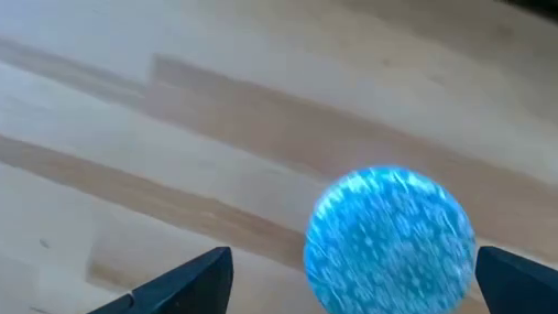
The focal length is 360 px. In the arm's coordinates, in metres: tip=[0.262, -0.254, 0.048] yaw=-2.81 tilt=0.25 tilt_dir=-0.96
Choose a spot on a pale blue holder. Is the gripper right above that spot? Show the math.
Pale blue holder: at (390, 250)
Spot straight below the gripper: (361, 247)
Offset right in the picture ~ 0.010 m
Offset up in the picture ~ -0.001 m
Picture right, in the arm's axes = (cos(yaw), sin(yaw)) = (cos(-2.81), sin(-2.81)) = (-0.946, -0.326)
Picture up, in the arm's axes = (-sin(yaw), cos(yaw)) = (0.326, -0.946)
Move = offset right * picture right + offset up * picture up = 0.010 * (-0.946, -0.326) + (-0.001) * (0.326, -0.946) = (-0.010, -0.002) m
Goal = tip + move = (0.262, -0.254) + (-0.010, -0.002) = (0.252, -0.256) m
Distance to move = sqrt((-0.010)**2 + (-0.002)**2) = 0.010 m
Lined up (within 0.02 m)? 0.010 < 0.02, so yes
